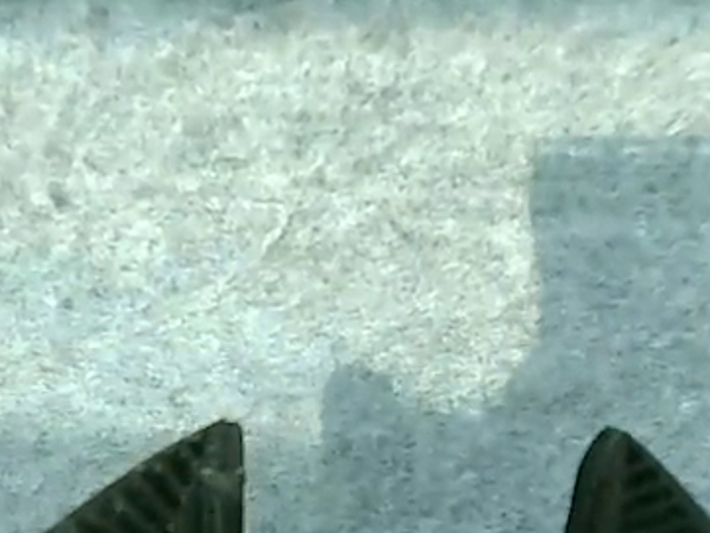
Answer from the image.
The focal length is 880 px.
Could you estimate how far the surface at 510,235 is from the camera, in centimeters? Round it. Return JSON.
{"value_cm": 16}
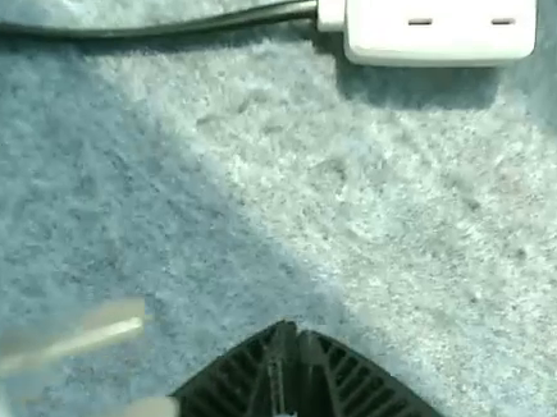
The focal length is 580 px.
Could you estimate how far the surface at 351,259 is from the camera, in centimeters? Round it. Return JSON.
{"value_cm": 18}
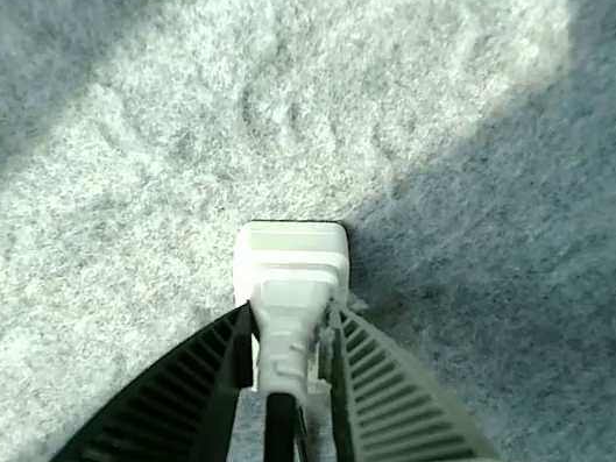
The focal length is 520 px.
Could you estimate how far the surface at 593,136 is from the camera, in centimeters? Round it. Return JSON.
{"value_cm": 10}
